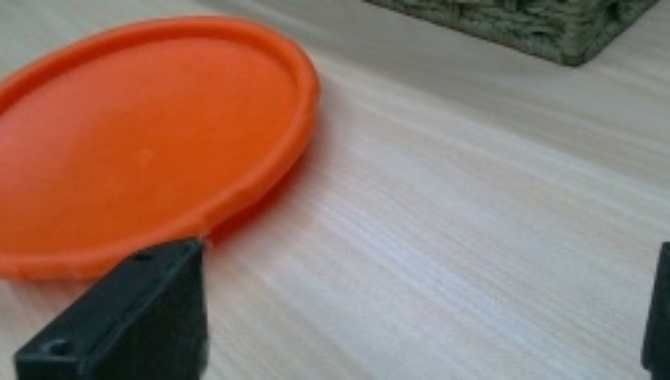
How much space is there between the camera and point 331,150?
0.22 m

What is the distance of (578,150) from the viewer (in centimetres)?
19.1

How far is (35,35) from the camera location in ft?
1.20

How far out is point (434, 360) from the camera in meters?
0.15

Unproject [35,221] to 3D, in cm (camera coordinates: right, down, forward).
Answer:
(-10.8, 1.2, 21.4)

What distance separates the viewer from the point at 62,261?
180mm

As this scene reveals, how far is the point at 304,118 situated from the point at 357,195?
0.04 meters

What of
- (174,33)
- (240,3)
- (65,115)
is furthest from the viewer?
(240,3)

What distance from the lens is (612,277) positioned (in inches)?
6.03

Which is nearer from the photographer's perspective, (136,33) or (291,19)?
(136,33)

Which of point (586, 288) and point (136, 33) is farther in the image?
point (136, 33)

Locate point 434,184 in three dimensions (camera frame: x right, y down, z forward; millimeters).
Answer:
(34, -2, 195)

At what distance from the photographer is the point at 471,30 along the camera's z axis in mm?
251

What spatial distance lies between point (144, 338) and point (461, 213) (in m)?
0.13

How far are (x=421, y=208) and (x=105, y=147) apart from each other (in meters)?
0.14

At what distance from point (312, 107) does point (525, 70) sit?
86 mm

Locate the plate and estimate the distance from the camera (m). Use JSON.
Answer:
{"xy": [123, 144], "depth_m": 0.244}

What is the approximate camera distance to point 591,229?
0.17m
